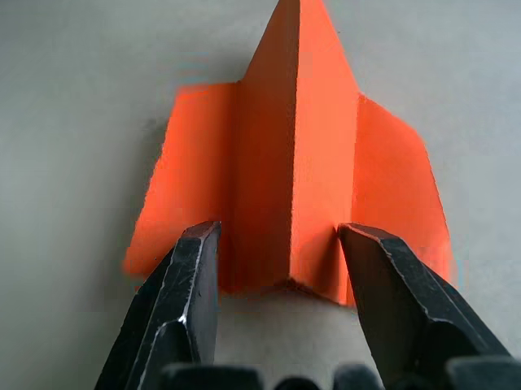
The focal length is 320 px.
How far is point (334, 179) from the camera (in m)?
0.105
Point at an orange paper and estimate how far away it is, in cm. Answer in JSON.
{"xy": [282, 154], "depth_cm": 9.3}
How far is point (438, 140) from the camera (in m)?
0.137
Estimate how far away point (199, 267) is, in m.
0.069
